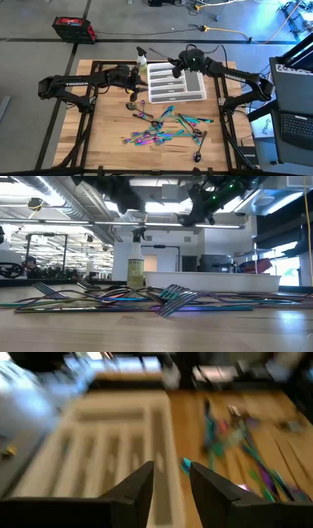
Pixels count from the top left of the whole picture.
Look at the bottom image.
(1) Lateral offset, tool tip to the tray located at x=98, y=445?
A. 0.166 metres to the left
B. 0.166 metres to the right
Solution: A
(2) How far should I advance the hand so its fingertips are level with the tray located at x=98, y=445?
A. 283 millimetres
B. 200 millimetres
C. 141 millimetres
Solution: A
